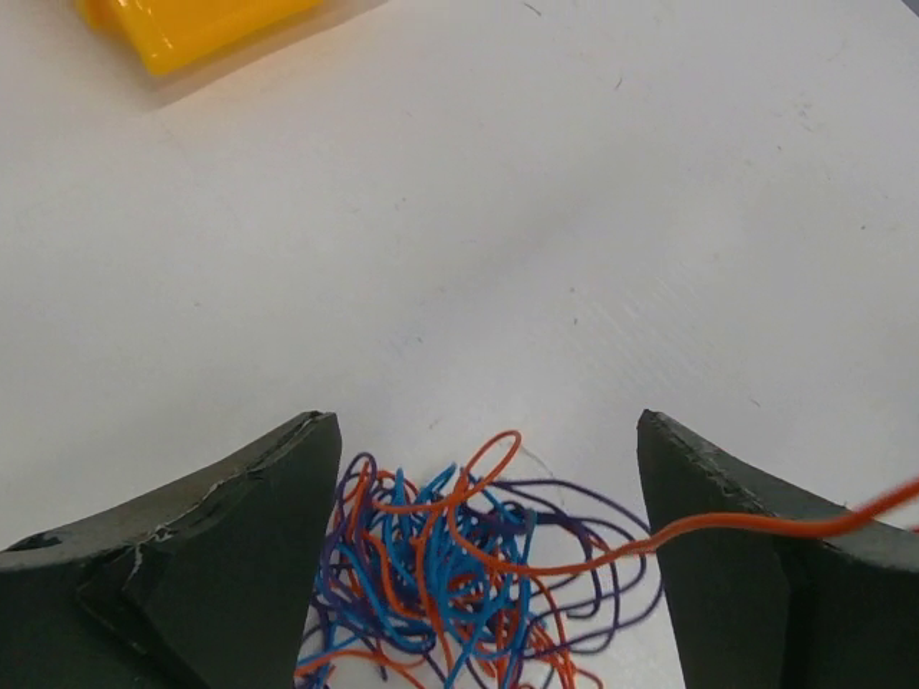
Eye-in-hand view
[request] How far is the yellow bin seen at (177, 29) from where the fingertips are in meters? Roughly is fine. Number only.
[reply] 0.24
